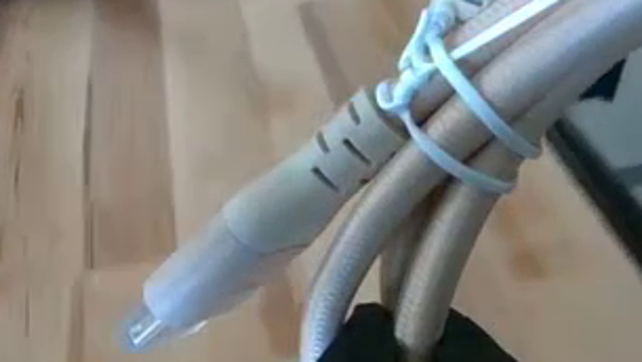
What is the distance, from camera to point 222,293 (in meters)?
0.10

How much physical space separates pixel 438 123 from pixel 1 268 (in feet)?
0.85

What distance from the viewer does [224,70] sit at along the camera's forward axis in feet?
1.33

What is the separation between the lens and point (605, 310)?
0.25 metres

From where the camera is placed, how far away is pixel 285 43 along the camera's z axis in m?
0.42

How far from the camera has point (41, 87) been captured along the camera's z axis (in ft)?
1.32

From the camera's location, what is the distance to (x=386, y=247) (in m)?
0.10

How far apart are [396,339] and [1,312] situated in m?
0.23

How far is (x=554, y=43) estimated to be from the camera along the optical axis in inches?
3.08

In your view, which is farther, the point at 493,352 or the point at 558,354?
the point at 558,354

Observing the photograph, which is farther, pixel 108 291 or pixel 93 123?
pixel 93 123

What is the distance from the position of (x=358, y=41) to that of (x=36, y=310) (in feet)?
0.80

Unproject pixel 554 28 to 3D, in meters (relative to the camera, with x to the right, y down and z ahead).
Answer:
(0.027, -0.017, 0.079)

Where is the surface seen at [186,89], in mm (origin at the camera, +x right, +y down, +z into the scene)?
(-75, -51, 390)

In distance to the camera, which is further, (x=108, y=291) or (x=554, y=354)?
(x=108, y=291)

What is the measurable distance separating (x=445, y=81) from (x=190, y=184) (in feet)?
0.84

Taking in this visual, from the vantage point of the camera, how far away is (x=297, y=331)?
25.7 cm

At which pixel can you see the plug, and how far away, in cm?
(222, 272), 10.0 cm

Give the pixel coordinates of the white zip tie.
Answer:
[476, 99]
